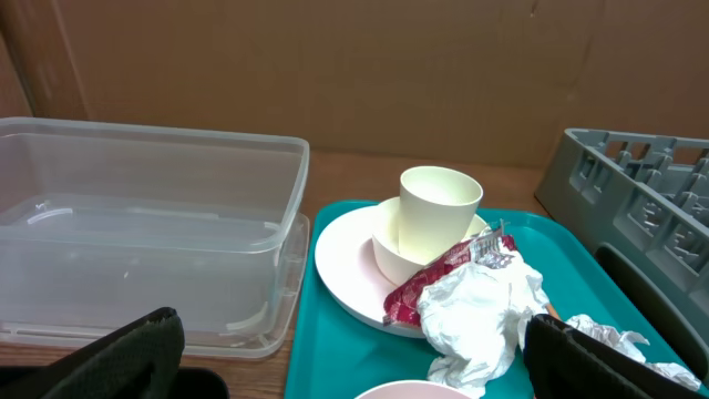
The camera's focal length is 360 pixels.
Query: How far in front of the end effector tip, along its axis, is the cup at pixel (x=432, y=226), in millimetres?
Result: Around 198mm forward.
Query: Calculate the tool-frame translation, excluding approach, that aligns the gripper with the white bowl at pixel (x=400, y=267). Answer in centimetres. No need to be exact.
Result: The gripper should go 4cm right and 12cm down.
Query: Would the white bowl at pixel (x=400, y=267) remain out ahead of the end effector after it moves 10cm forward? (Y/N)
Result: Y.
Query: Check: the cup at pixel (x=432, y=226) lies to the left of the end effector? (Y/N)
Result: N.
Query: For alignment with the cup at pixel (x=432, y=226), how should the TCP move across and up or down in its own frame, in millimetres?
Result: Move the gripper 67mm right and 84mm down.
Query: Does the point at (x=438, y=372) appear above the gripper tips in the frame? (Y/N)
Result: N.
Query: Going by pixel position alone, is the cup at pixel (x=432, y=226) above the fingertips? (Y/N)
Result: Y.
